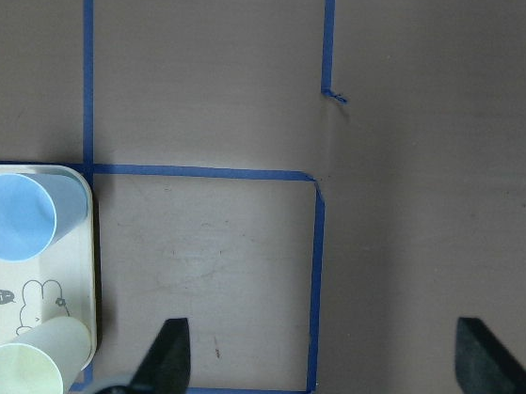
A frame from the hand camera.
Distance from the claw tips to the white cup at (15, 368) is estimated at 16 inches.
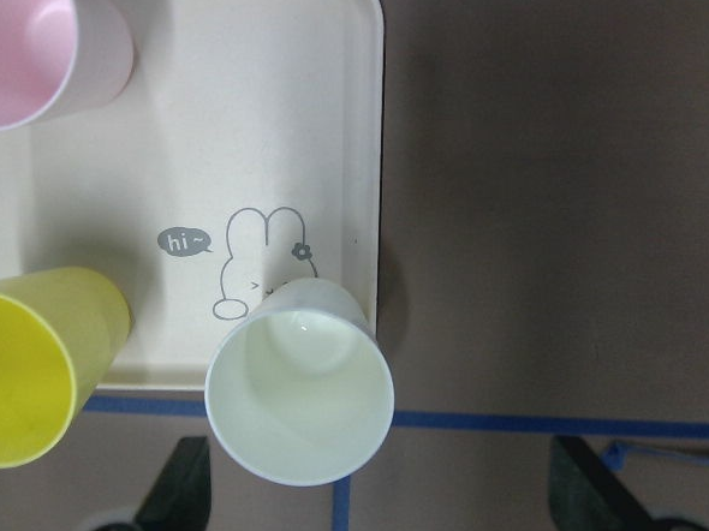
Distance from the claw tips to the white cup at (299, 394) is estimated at 5 inches.
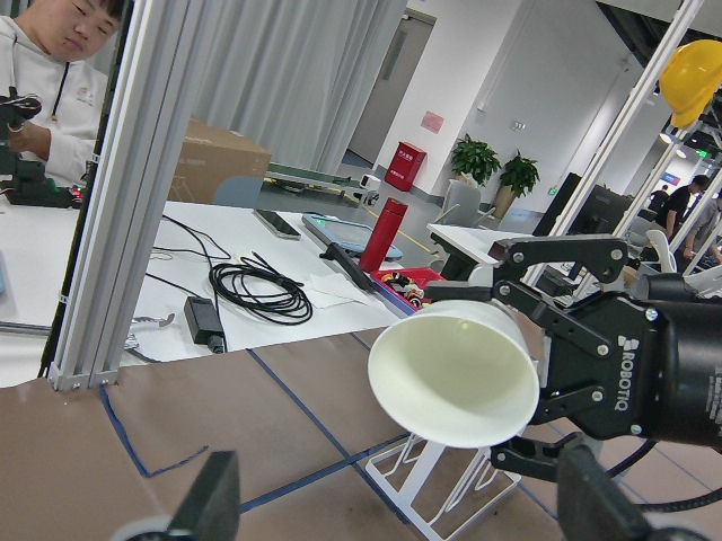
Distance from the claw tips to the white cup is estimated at 7 inches.
